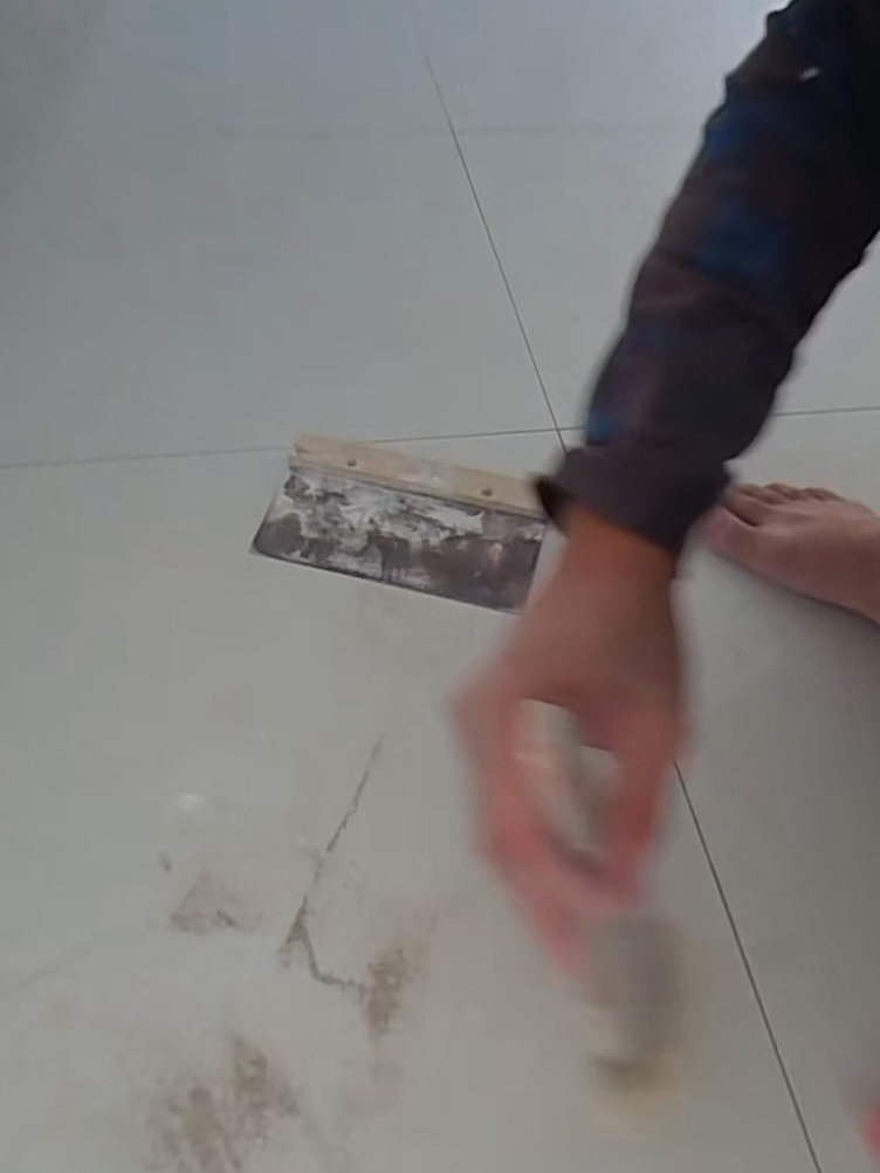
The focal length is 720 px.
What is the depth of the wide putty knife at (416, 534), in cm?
52.5
